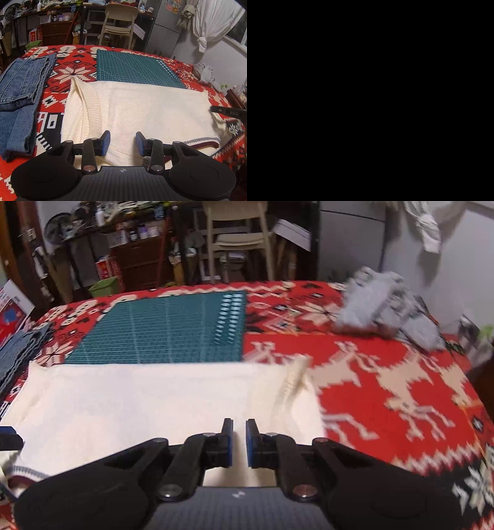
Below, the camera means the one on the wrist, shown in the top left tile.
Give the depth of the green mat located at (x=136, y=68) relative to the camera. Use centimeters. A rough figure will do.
36 centimeters
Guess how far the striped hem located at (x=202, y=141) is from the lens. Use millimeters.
186 millimeters
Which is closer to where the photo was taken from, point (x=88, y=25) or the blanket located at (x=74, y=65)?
The blanket located at (x=74, y=65)
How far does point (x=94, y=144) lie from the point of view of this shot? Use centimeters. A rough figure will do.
10 centimeters
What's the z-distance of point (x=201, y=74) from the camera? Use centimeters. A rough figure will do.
43 centimeters
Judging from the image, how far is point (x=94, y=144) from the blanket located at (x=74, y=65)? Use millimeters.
283 millimeters
